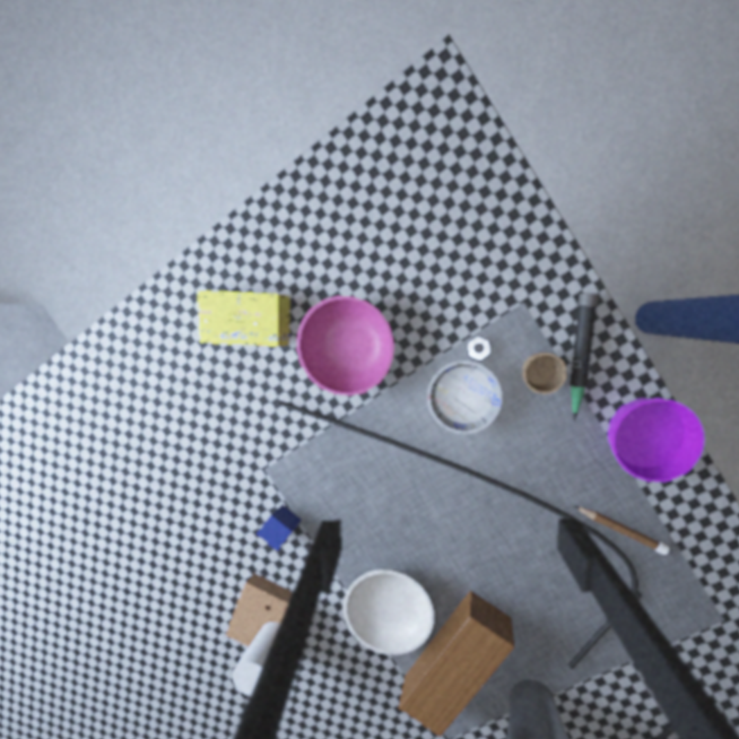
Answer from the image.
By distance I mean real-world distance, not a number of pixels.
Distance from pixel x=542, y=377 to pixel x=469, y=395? 0.077 m
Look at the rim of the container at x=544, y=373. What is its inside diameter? 0.036 m
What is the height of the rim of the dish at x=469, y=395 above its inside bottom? 0.015 m
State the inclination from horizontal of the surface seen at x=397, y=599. 0 degrees
